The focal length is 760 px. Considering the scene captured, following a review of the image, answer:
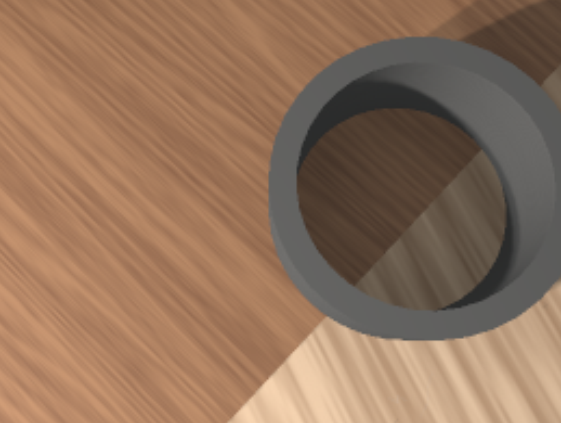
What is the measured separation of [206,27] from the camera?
0.291m

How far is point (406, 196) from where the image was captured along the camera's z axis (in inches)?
11.09

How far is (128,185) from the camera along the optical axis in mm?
281

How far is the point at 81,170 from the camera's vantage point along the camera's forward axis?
281mm

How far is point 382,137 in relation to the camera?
285 mm
